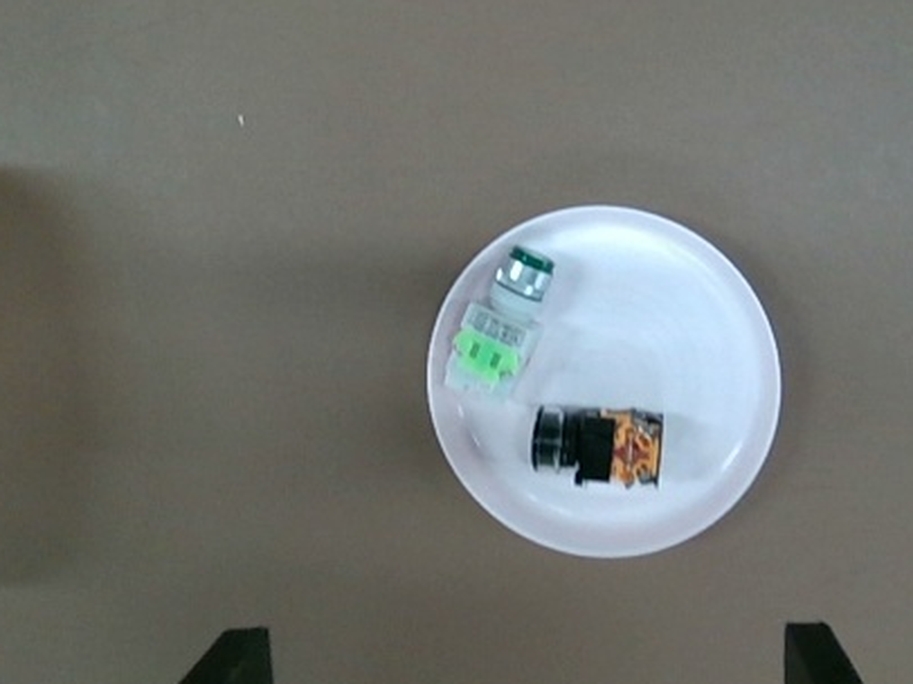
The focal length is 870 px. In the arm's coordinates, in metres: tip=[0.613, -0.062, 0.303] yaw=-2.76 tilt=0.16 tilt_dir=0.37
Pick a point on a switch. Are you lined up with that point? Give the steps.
Switch: pixel (493, 331)
Going straight down, the gripper lands at: (647, 373)
Offset right in the picture ≈ -0.076 m
Offset up in the picture ≈ 0.025 m
Picture right, in the arm's axes = (cos(yaw), sin(yaw)) = (cos(-2.76), sin(-2.76)) = (-0.928, -0.372)
Picture up, in the arm's axes = (-sin(yaw), cos(yaw)) = (0.372, -0.928)
Move = offset right × picture right + offset up × picture up = -0.076 × (-0.928, -0.372) + 0.025 × (0.372, -0.928) = (0.080, 0.005) m
Goal = tip + move = (0.613, -0.062) + (0.080, 0.005) = (0.693, -0.057) m
Length of the move = √(0.080² + 0.005²) = 0.080 m
Lined up (within 0.02 m)? 0.080 ≥ 0.02, so no
